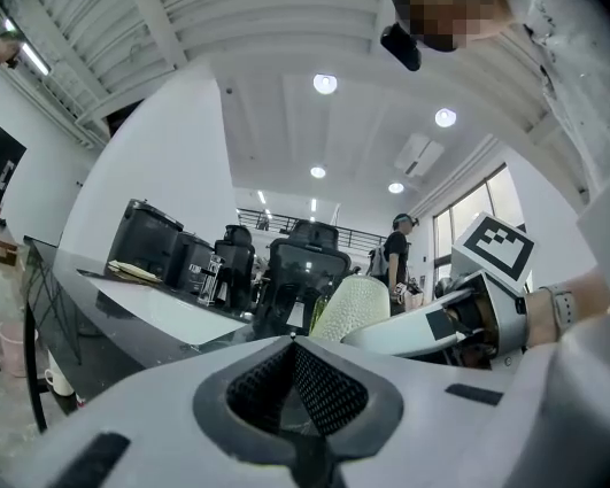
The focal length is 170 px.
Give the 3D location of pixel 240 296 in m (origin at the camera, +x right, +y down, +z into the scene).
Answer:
(-0.552, 0.455, 1.389)

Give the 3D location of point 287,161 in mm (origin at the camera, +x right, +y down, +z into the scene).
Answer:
(-568, -2878, 5701)

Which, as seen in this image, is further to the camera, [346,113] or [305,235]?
[346,113]

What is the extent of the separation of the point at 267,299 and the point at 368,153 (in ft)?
17.890

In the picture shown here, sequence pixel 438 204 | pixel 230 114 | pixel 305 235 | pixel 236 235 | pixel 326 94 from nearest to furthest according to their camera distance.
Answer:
1. pixel 305 235
2. pixel 236 235
3. pixel 326 94
4. pixel 230 114
5. pixel 438 204

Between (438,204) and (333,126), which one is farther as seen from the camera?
(438,204)

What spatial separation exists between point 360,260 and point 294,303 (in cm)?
586.6

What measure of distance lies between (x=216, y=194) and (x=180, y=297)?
269.0 cm

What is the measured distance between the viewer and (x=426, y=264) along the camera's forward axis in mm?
5276

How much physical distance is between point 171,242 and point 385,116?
5.383 m

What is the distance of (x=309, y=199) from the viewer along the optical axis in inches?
272.96

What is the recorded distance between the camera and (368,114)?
12.863ft

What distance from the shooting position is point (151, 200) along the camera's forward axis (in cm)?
125.4

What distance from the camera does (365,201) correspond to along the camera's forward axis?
6597 mm

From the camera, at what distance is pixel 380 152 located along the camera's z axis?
4.807 metres

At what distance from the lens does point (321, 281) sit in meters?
1.121

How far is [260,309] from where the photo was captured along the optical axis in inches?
43.21

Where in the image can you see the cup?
[354, 310]
